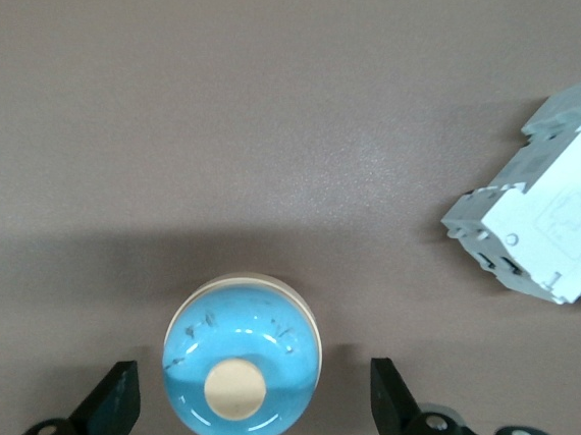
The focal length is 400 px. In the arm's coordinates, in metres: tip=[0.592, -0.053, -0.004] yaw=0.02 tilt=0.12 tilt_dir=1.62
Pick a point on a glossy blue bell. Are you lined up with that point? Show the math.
Glossy blue bell: pixel (241, 372)
Spot straight below the gripper: (254, 367)
Error right in the image ≈ -0.002 m
Error up in the image ≈ 0.012 m
Image right, in the arm's axes = (cos(yaw), sin(yaw)) = (cos(0.02), sin(0.02)) = (1.000, 0.020)
Image up, in the arm's axes = (-sin(yaw), cos(yaw)) = (-0.020, 1.000)
Move = error right × image right + error up × image up = -0.002 × (1.000, 0.020) + 0.012 × (-0.020, 1.000) = (-0.002, 0.012) m
Target = tip + move = (0.592, -0.053) + (-0.002, 0.012) = (0.590, -0.041) m
Length of the move = √((-0.002)² + 0.012²) = 0.012 m
Lined up (within 0.02 m)? 0.012 < 0.02, so yes
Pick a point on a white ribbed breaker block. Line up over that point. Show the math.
White ribbed breaker block: pixel (538, 232)
Spot straight below the gripper: (254, 367)
Error right in the image ≈ 0.100 m
Error up in the image ≈ 0.055 m
Image right, in the arm's axes = (cos(yaw), sin(yaw)) = (cos(0.02), sin(0.02)) = (1.000, 0.020)
Image up, in the arm's axes = (-sin(yaw), cos(yaw)) = (-0.020, 1.000)
Move = error right × image right + error up × image up = 0.100 × (1.000, 0.020) + 0.055 × (-0.020, 1.000) = (0.099, 0.057) m
Target = tip + move = (0.592, -0.053) + (0.099, 0.057) = (0.691, 0.004) m
Length of the move = √(0.099² + 0.057²) = 0.114 m
Lined up to begin with (within 0.02 m)? 0.114 ≥ 0.02, so no
